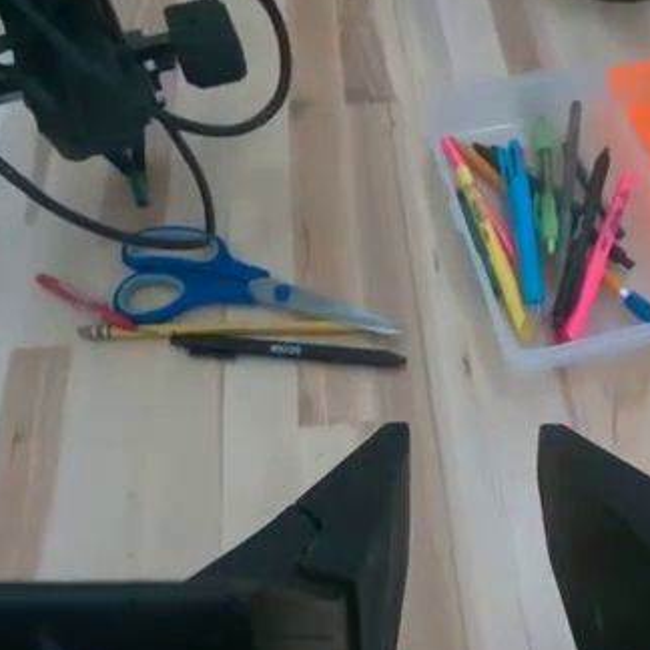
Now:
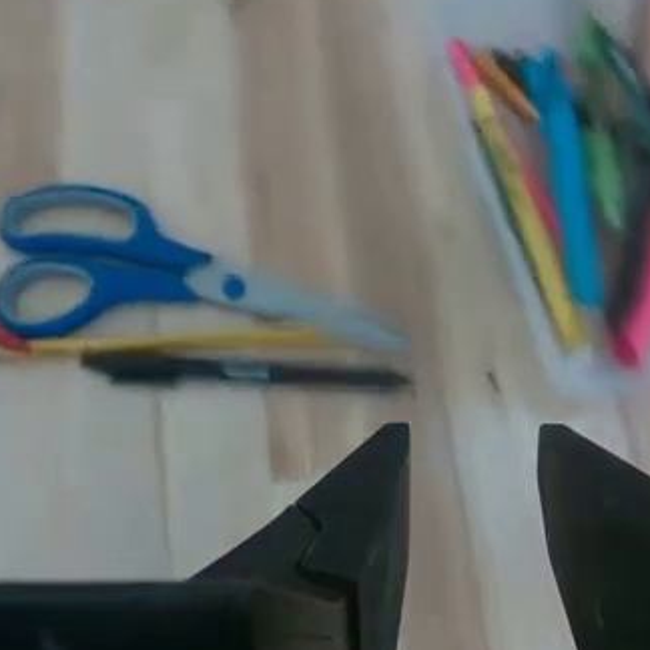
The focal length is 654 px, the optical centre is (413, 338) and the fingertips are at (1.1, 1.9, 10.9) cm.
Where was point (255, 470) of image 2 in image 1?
[287, 418]
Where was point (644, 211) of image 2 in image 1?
[582, 248]
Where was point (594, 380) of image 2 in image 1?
[540, 361]
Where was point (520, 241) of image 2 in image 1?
[488, 266]
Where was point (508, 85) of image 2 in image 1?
[484, 165]
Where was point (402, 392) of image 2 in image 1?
[399, 369]
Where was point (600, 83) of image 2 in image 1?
[549, 164]
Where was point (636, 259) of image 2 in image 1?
[574, 279]
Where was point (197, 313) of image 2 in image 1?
[255, 310]
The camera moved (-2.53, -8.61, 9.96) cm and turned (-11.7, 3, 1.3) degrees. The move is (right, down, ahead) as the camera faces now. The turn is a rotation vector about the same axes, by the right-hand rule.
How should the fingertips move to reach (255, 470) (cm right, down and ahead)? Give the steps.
In image 1: (287, 418)
Lens distortion: small
Corrected for the turn = (287, 418) rotated by (11.7, -3, -1.3) degrees = (252, 287)
Parallax in y = 287 − 470 = -183 px
Pixels from centre = 287 − 338 = -51 px
Depth = (focal length × move down − pixels from centre × move ahead) / parallax = (654 × (-8.61) − (-51) × 9.96) / (-183) = (-5630.94 − (-507.96)) / (-183) = -5122.98 / (-183) = 28.0 cm
Right of the camera = (x − centre x) × depth / focal length = (255 − 413) × 28.0 / 654 = -6.8 cm
Down from the camera = (y − centre y) × depth / focal length = (470 − 338) × 28.0 / 654 = 5.7 cm
Offset = (right, down, depth) − fingertips = (-6.8, 5.7, 28.0) − (1.1, 1.9, 10.9) = (-7.9, 3.8, 17.1) cm
Between the fingers? no
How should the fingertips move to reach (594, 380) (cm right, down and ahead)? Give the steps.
In image 1: (540, 361)
Lens distortion: small
Corrected for the turn = (540, 361) rotated by (11.7, -3, -1.3) degrees = (505, 224)
Parallax in y = 224 − 380 = -156 px
Pixels from centre = 224 − 338 = -114 px
Depth = (focal length × move down − pixels from centre × move ahead) / parallax = (654 × (-8.61) − (-114) × 9.96) / (-156) = (-5630.94 − (-1135.44)) / (-156) = -4495.5 / (-156) = 28.8 cm
Right of the camera = (x − centre x) × depth / focal length = (594 − 413) × 28.8 / 654 = 8.0 cm
Down from the camera = (y − centre y) × depth / focal length = (380 − 338) × 28.8 / 654 = 1.8 cm
Offset = (right, down, depth) − fingertips = (8.0, 1.8, 28.8) − (1.1, 1.9, 10.9) = (6.9, -0.1, 17.9) cm
Between the fingers? no
